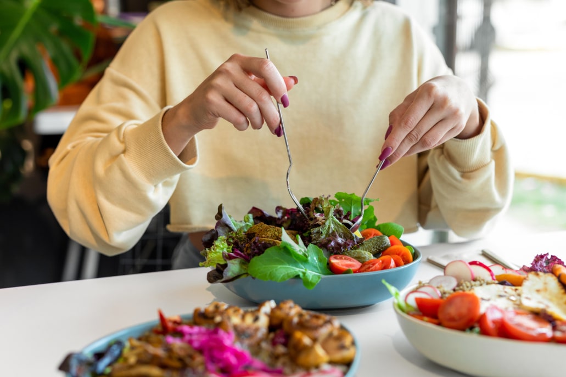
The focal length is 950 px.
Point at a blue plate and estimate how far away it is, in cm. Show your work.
Pixel: (330, 287)
Edges: (227, 287), (412, 278)
Size in the image = √((412 - 227)² + (287 - 278)²) = 185 px
Actual size ≈ 18.2 cm
Distance from the camera = focal length · actual size / size in the image = 950 · 18.2 / 185 = 93.5 cm
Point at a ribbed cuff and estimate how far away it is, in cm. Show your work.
Pixel: (156, 151)
Edges: (123, 128), (186, 170)
Size in the image = √((186 - 123)² + (170 - 128)²) = 76 px
Actual size ≈ 9.0 cm
Distance from the camera = focal length · actual size / size in the image = 950 · 9.0 / 76 = 112.5 cm
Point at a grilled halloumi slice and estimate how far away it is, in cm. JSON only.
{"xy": [545, 296], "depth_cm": 82.8}
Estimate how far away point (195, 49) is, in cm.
136.8
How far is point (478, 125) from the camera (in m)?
1.211
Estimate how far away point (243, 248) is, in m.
0.967
